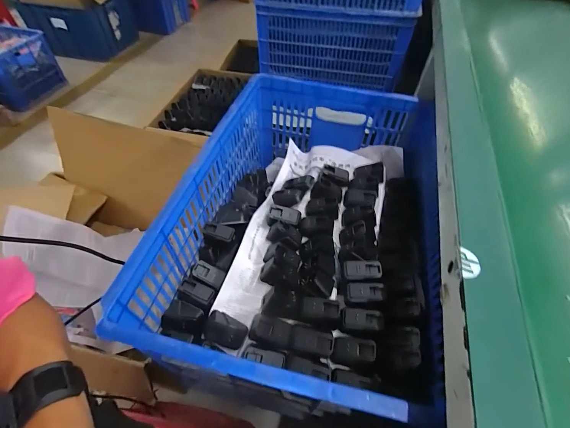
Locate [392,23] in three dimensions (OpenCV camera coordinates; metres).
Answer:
(0.358, -0.633, 0.982)

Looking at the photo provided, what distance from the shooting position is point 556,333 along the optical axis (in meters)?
0.98

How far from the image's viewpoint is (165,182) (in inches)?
38.17

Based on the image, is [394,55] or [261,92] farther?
[394,55]

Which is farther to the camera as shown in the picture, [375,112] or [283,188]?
[375,112]

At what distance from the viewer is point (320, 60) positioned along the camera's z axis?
112.7 cm

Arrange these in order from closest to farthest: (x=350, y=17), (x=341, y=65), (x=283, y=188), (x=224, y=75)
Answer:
(x=283, y=188) < (x=350, y=17) < (x=341, y=65) < (x=224, y=75)

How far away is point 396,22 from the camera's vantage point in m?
0.98

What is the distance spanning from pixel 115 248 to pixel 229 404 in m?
0.57

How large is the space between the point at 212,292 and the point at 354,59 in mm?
991

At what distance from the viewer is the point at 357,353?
436 mm

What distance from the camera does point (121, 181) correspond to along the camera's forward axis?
0.97 metres

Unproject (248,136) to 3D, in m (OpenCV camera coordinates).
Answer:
(-0.095, -0.203, 0.770)

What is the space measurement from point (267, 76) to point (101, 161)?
59.6 cm

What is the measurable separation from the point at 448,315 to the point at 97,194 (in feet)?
3.32

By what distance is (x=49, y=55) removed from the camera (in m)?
1.90

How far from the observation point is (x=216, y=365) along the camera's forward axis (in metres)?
0.34

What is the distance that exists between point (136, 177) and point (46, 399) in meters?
0.84

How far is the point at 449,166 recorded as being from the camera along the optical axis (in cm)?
44.7

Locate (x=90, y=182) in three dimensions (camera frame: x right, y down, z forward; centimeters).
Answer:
(-64.3, -10.6, 97.8)

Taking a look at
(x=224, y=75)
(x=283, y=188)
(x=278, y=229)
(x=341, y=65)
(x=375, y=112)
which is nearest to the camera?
(x=278, y=229)

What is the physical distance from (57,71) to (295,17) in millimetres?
1810

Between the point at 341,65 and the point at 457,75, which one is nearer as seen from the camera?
the point at 457,75
